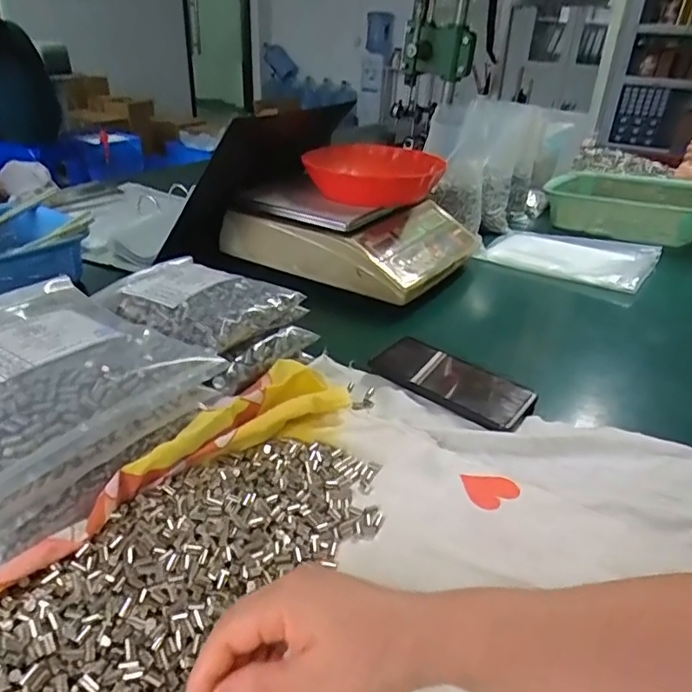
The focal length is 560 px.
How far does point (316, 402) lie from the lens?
50.6 cm

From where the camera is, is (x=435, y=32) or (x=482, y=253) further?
(x=435, y=32)

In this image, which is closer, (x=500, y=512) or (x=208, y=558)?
(x=208, y=558)

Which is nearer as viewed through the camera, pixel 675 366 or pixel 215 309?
pixel 215 309

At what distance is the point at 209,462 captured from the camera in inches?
18.20

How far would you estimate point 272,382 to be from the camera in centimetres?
51.5

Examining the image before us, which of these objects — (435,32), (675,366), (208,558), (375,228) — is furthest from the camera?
(435,32)

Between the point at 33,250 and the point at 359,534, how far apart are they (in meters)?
0.564

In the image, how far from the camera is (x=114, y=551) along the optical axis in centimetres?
36.4

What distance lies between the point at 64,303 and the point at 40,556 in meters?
0.232

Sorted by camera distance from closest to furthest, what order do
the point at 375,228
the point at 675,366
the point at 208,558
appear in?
1. the point at 208,558
2. the point at 675,366
3. the point at 375,228

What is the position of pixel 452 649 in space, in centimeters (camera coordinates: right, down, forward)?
(5.0, 14.3, 26.1)

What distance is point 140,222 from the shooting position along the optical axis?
3.055ft

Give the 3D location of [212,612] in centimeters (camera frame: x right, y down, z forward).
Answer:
(-8.1, 16.1, 33.6)

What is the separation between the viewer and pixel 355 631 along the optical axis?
25.9 cm

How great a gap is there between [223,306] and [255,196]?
33.1 centimetres

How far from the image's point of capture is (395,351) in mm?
629

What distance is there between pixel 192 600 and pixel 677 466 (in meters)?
0.409

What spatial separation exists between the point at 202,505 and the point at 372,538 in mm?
126

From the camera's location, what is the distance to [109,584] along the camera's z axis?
0.338m

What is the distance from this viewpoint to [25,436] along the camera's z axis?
0.341m

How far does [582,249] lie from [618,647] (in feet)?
2.568

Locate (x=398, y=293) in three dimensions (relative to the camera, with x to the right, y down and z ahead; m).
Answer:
(0.068, -0.068, 0.713)
